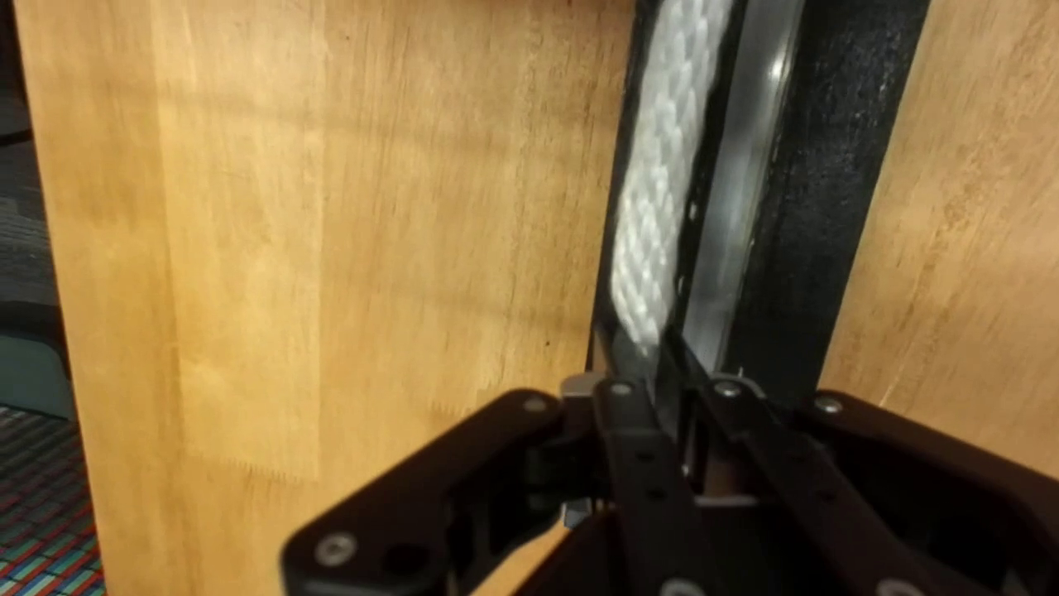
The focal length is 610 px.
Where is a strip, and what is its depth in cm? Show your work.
Location: (835, 158)
Opposite edges: (769, 175), (869, 204)
Apparent span = √((869 − 769)² + (204 − 175)²) = 104 px
Physical span ≈ 2.6 cm
Depth = focal length × physical span ÷ apparent span = 610 × 2.6 ÷ 104 = 15.2 cm
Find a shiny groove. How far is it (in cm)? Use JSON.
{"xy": [740, 174], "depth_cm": 16.2}
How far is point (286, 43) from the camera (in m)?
0.234
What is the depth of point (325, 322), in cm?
27.3
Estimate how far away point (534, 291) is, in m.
0.246
